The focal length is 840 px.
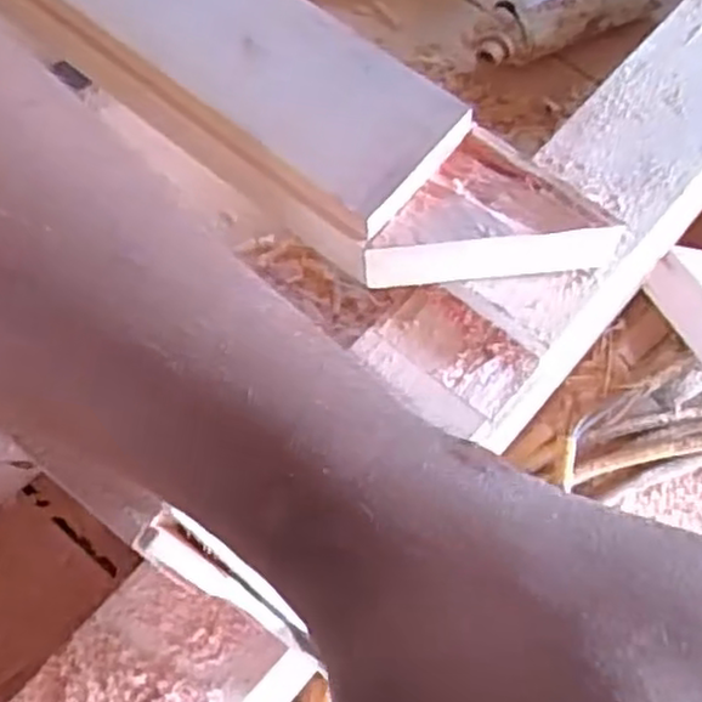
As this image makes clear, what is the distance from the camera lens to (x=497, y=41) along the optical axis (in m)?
0.39

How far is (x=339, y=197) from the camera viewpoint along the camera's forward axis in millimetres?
285

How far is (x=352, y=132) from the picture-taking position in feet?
0.96

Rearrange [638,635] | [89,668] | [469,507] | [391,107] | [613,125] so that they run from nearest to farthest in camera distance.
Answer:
[638,635], [469,507], [89,668], [391,107], [613,125]

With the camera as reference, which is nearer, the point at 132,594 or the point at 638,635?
the point at 638,635

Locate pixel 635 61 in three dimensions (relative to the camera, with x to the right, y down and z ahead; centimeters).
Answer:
(11.7, -11.9, 35.7)

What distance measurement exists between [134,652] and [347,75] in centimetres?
20.7

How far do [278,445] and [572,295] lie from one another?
0.20 meters

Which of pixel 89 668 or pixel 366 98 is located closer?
pixel 89 668

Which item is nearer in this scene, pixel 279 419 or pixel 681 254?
pixel 279 419

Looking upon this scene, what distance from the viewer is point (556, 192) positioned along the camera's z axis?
0.950 feet

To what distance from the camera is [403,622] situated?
0.12 meters

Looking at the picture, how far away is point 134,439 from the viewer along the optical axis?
163mm

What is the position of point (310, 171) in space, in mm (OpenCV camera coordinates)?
(-14, -61, 289)

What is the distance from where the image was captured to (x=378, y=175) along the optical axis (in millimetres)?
284

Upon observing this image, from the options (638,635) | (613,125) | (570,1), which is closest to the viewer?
(638,635)

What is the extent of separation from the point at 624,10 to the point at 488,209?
0.19 metres

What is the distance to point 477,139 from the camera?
302mm

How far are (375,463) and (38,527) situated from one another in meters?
0.22

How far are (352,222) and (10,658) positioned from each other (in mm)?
198

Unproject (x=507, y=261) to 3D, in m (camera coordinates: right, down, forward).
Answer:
(0.056, -0.032, 0.307)

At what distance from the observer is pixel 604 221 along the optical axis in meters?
0.28

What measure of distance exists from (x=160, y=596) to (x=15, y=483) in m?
0.09
